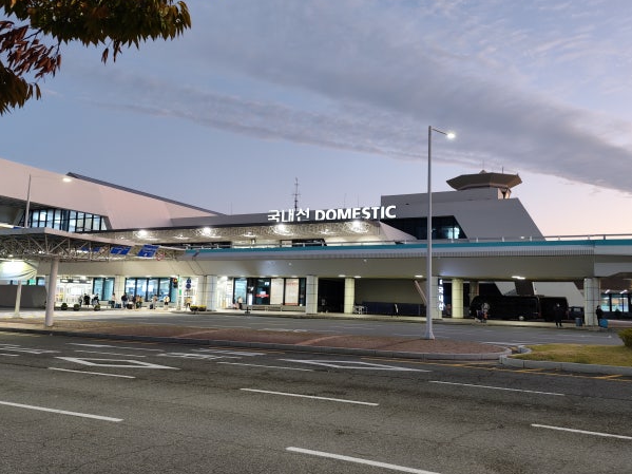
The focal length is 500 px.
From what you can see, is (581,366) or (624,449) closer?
(624,449)

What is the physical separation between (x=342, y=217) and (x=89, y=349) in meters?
36.9

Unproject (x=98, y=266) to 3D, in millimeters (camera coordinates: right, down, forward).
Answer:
(-25997, 3557, 60675)

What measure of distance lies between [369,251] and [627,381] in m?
34.9

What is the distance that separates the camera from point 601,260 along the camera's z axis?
40684mm

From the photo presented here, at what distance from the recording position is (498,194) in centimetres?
6567

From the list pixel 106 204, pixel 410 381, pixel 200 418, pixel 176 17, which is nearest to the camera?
pixel 176 17

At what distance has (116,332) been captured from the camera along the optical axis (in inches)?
1007

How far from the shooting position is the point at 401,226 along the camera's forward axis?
216 feet

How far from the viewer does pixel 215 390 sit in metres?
11.0

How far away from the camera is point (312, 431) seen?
25.0 ft

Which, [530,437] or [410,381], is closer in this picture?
[530,437]

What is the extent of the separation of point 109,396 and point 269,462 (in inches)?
212

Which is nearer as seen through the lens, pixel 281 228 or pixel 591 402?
pixel 591 402

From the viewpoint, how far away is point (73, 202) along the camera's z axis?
64.8 metres

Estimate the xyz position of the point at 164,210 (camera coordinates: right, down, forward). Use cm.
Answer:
(-2314, -399, 7709)

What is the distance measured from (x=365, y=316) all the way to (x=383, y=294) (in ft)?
37.2

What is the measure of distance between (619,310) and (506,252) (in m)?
37.7

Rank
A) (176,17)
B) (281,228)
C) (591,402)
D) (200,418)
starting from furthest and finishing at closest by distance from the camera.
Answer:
(281,228) → (591,402) → (200,418) → (176,17)

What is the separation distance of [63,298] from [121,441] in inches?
2562

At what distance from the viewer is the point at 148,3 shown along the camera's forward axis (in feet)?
17.0

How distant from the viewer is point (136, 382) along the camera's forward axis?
38.6ft

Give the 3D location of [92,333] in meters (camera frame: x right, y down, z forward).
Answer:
(-11.07, 4.76, 25.13)
